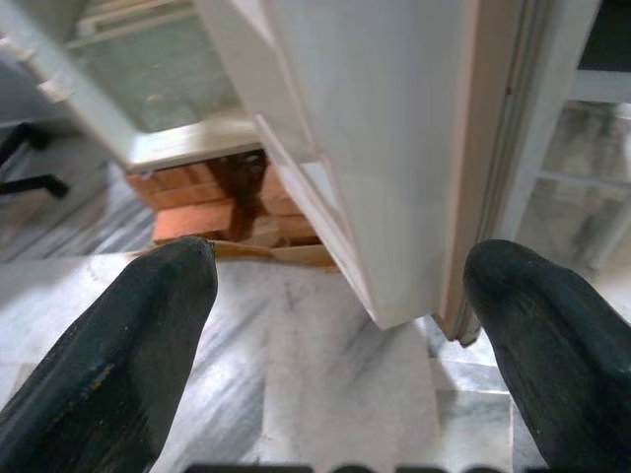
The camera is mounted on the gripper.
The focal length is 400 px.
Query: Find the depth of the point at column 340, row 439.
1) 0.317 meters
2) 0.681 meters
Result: 2) 0.681 meters
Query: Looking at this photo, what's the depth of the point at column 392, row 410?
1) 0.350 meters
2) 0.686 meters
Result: 2) 0.686 meters
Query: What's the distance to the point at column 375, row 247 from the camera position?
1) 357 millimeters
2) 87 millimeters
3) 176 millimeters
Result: 1) 357 millimeters
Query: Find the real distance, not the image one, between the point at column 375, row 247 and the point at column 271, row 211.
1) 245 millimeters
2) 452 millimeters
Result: 2) 452 millimeters
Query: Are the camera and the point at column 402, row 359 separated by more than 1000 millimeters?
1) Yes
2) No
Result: 2) No
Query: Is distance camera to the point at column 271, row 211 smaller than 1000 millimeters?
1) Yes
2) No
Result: 1) Yes
